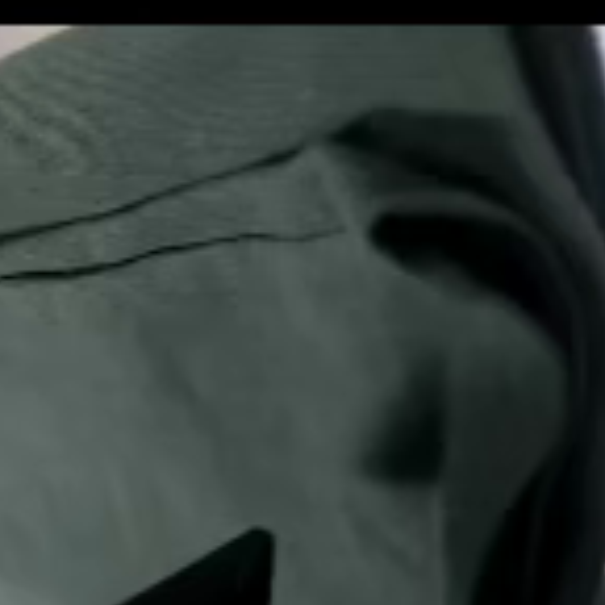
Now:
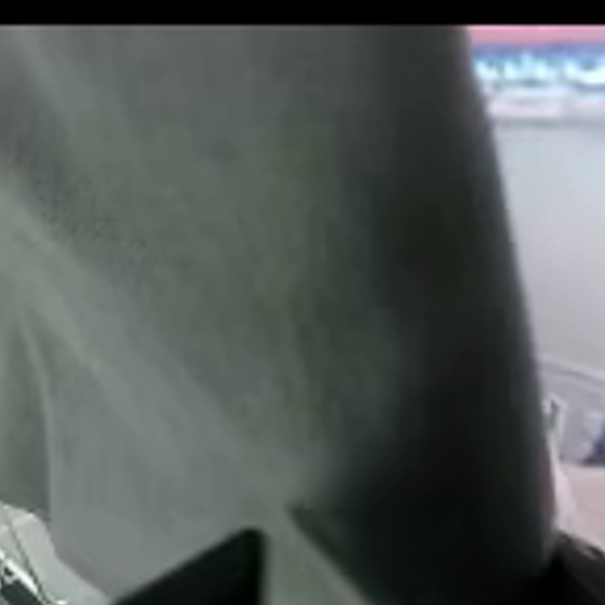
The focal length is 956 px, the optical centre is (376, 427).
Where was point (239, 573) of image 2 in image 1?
on the gripper
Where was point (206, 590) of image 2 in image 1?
on the gripper
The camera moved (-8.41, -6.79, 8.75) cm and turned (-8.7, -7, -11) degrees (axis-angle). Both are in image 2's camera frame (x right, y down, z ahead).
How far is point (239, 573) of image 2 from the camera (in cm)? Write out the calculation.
In image 1: it moves with the camera, so can't triangulate
Depth by eye ~ 14.5 cm
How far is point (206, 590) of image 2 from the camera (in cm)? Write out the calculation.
In image 1: it moves with the camera, so can't triangulate
Depth by eye ~ 13.6 cm
